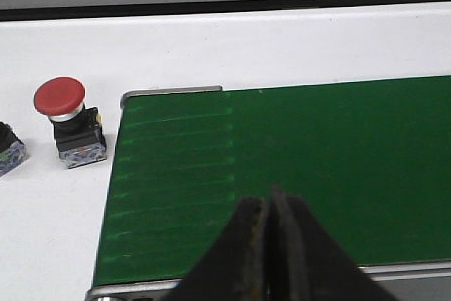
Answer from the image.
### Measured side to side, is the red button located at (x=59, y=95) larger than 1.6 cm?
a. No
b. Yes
b

